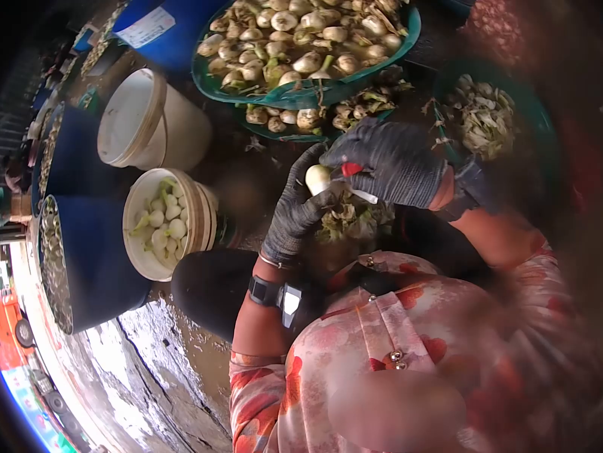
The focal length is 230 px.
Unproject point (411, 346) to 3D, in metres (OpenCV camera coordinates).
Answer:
(0.097, 0.109, 0.171)

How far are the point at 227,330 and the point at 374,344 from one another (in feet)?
0.853

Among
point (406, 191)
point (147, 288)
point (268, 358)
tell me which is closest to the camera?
point (406, 191)

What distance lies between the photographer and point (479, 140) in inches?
19.80

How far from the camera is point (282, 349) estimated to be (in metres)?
0.300

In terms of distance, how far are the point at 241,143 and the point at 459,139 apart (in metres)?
0.733

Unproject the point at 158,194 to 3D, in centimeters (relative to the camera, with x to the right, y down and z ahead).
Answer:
(-43.2, -9.7, 59.7)

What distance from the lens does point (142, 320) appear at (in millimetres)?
926

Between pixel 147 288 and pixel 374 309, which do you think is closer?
pixel 374 309

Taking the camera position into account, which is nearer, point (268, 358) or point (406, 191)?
point (406, 191)

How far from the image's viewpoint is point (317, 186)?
284 mm

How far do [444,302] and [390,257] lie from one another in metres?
0.166

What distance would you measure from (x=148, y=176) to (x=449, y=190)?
0.656 meters

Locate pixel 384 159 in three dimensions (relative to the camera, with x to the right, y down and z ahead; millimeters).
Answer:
(82, -69, 218)

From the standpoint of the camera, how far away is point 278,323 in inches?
12.02

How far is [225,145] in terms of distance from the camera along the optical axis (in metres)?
0.799

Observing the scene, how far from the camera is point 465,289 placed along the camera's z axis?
0.208m

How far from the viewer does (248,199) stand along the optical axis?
918 mm

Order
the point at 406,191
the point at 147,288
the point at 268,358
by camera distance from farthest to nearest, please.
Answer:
the point at 147,288
the point at 268,358
the point at 406,191

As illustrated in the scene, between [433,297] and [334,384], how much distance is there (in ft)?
0.452

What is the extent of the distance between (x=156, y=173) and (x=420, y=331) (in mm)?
641

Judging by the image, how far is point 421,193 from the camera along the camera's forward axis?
0.748 ft
